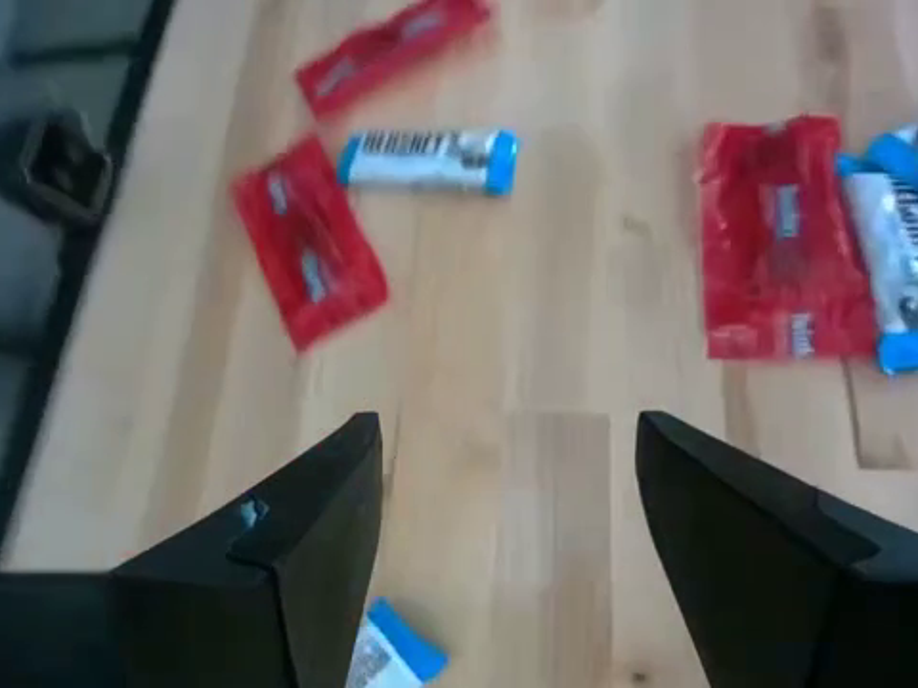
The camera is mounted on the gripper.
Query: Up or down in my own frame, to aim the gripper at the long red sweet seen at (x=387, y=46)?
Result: up
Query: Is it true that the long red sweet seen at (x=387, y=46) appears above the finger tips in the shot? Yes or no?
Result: yes
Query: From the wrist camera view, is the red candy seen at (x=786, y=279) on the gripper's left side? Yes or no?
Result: no
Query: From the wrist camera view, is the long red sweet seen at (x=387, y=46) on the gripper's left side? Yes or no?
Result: yes
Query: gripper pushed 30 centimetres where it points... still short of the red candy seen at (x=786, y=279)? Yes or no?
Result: no
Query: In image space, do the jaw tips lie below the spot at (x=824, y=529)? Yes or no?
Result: no
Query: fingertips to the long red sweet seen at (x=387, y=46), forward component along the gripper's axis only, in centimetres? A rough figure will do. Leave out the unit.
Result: 27
